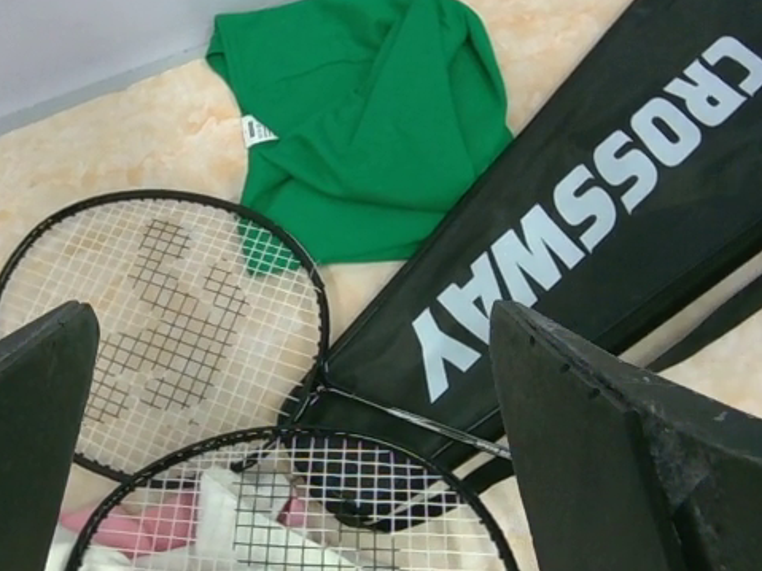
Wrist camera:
Prompt: How far forward must the end effector still travel before its fingertips come level with the thin black racket located at (201, 287)?
Response: Around 21.0 cm.

Prompt: Could you work out how far sideways the hand must move to line up with the thin black racket located at (201, 287)?
Response: Left: 6.4 cm.

